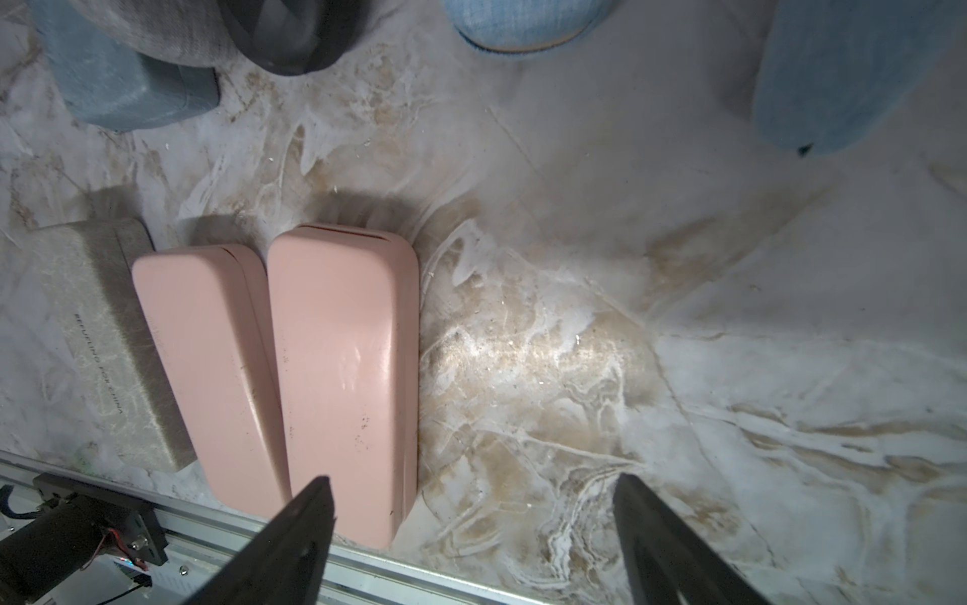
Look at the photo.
> Relative to my gripper, is the pink case at pixel [345, 376] on the left or the right?
left
> How deep is the pink case at pixel [345, 376] relative to the fingertips, in the gripper's pointing direction (millimetres)? Leave out the unit.
65
